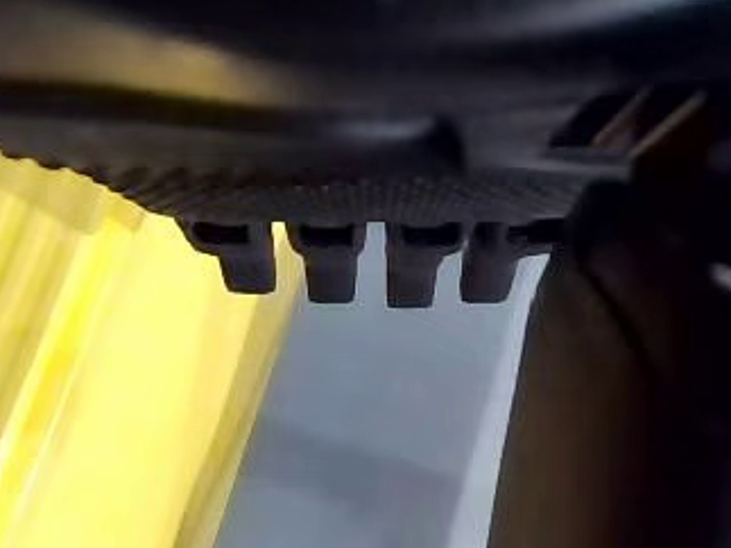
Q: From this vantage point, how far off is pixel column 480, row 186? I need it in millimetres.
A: ~67 millimetres
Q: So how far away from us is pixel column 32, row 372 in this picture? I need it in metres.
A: ~0.182 metres
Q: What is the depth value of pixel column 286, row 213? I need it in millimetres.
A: ~87 millimetres
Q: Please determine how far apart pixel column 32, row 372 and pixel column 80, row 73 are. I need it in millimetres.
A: ~152 millimetres
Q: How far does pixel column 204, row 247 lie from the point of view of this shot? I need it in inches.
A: ~4.5 inches
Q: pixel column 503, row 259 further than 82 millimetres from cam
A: yep
